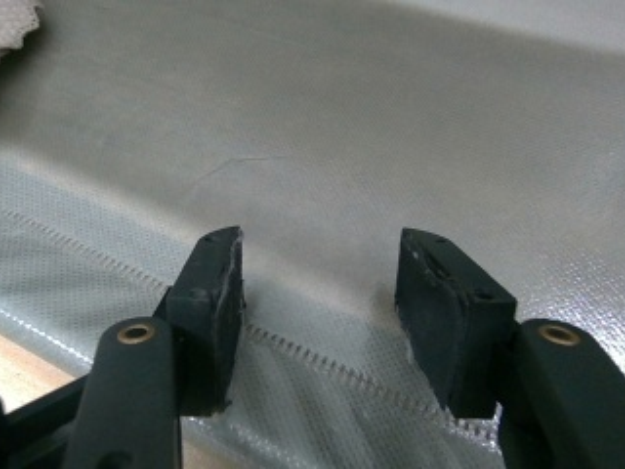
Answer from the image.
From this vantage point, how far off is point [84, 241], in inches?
Approx. 5.3 in
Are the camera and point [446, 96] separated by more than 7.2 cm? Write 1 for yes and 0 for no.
1
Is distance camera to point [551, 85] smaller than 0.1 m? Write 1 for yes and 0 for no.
0
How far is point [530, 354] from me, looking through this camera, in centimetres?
Approx. 6.3 cm
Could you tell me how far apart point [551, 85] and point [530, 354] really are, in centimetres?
Approx. 14.5 cm
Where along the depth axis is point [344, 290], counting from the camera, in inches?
Approx. 4.2 in
